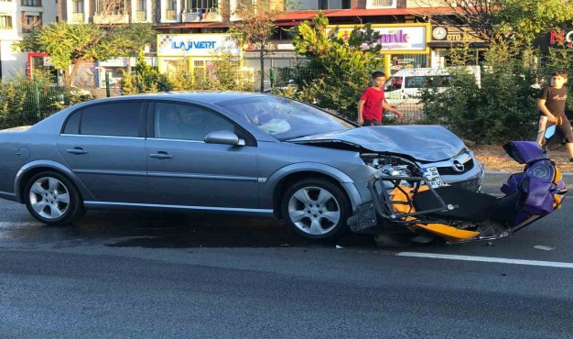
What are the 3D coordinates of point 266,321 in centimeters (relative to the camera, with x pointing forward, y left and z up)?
(554, 13, -100)

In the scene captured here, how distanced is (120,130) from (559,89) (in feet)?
25.1

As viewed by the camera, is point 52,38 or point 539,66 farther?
point 52,38

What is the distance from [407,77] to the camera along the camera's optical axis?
795 inches

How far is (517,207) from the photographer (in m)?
7.47

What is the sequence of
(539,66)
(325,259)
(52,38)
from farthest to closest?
(52,38), (539,66), (325,259)

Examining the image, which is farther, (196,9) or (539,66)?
(196,9)

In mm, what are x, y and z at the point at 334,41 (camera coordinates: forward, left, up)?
(17282, -997, 2648)

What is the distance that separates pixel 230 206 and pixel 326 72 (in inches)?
387

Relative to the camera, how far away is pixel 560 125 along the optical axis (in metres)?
13.4

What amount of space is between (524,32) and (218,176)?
38.9 metres

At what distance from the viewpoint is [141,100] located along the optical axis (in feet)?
28.7

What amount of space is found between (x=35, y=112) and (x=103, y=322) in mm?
16935

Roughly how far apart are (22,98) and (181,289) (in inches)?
651

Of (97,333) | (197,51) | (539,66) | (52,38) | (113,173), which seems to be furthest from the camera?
(52,38)

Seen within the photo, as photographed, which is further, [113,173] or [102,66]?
[102,66]

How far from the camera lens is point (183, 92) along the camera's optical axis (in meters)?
9.09

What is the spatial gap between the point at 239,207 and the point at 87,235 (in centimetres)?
172

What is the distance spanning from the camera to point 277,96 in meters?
9.26

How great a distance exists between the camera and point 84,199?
8.89m

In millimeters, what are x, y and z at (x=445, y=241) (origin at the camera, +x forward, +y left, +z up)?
(7552, -1435, -649)

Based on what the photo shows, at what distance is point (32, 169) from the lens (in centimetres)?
907

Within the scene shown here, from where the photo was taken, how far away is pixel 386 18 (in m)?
60.4
